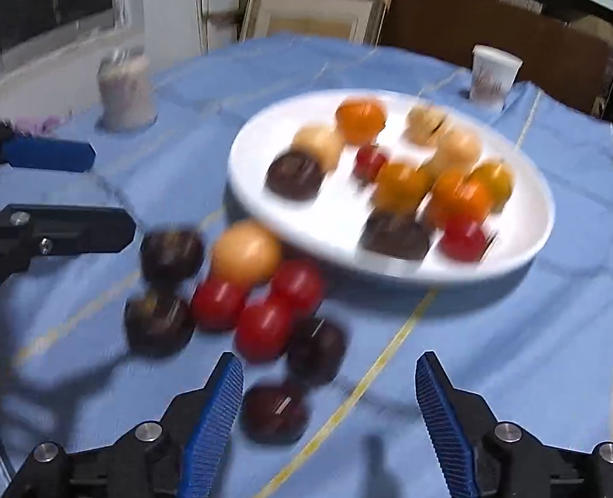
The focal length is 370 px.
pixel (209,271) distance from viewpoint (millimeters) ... 226
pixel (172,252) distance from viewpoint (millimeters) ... 218
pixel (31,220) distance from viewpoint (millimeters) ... 98
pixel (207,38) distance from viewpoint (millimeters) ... 1433
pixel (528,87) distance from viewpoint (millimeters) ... 542
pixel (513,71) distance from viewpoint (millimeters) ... 418
